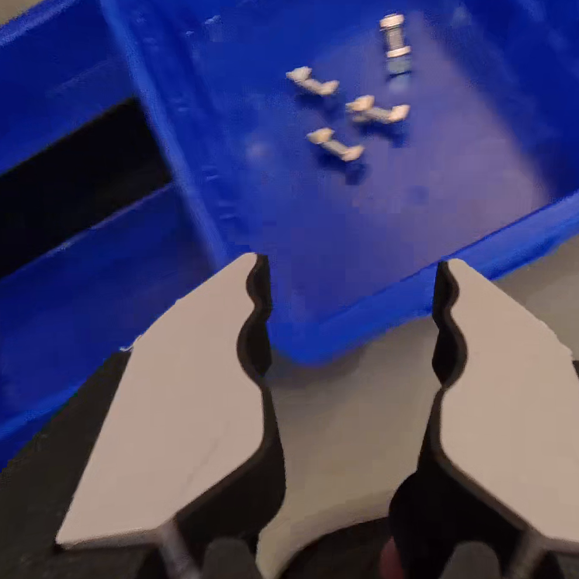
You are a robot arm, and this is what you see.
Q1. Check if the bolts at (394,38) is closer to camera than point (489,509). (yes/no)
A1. No.

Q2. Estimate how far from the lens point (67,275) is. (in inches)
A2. Close to 14 in.

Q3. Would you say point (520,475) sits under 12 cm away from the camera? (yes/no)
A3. Yes.

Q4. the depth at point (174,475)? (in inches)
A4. Close to 3 in.

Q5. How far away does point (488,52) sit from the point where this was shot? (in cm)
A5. Point (488,52) sits about 30 cm away.

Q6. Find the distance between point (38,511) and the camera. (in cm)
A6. 7 cm, roughly.

